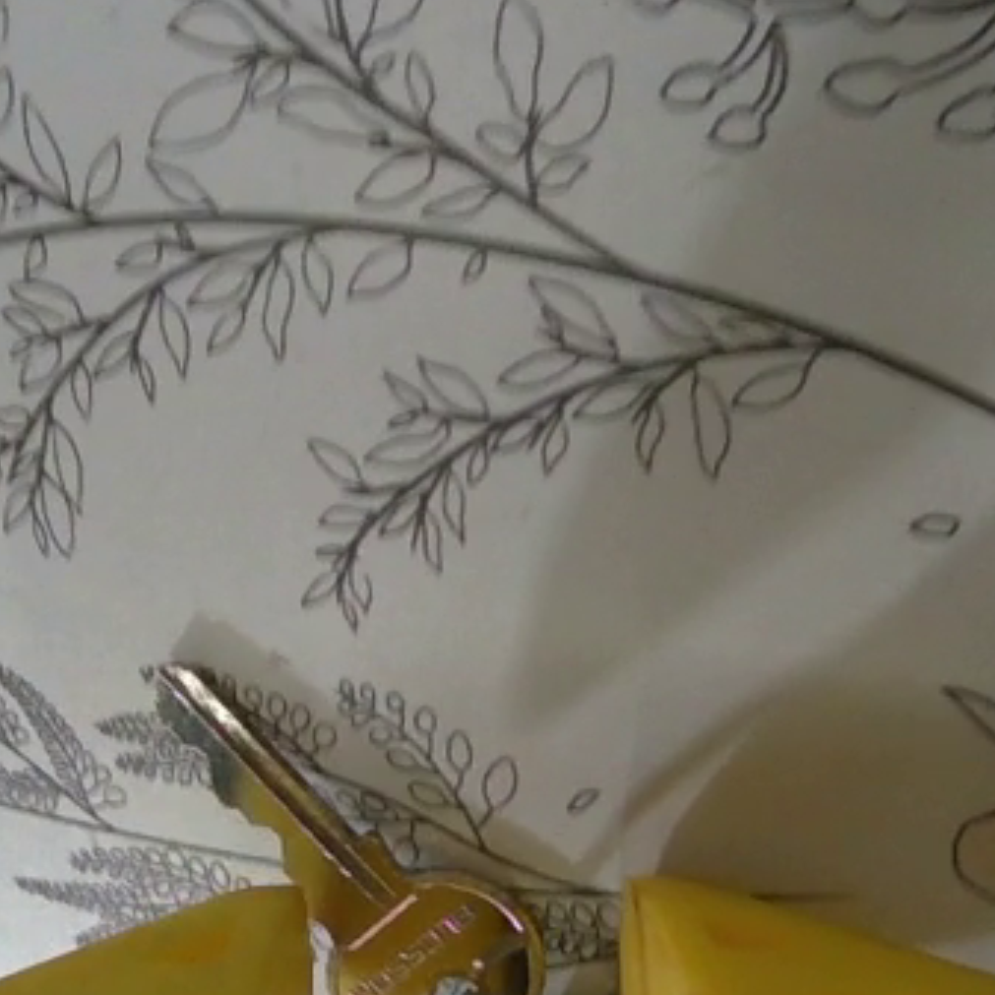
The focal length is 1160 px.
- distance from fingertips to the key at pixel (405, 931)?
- Approximately 0.6 centimeters.
